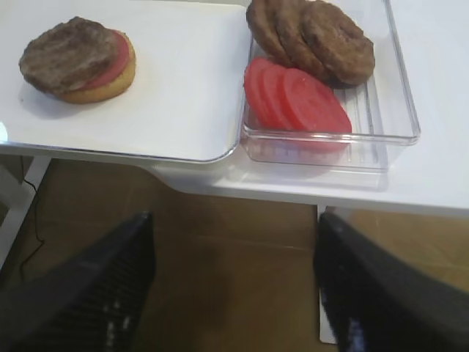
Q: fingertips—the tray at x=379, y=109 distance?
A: 27 centimetres.
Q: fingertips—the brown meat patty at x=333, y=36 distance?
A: 26 centimetres.
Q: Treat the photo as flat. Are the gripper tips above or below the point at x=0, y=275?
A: Above.
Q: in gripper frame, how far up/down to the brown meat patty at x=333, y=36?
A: Up 6 centimetres.
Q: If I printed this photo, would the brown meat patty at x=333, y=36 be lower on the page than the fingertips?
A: No.
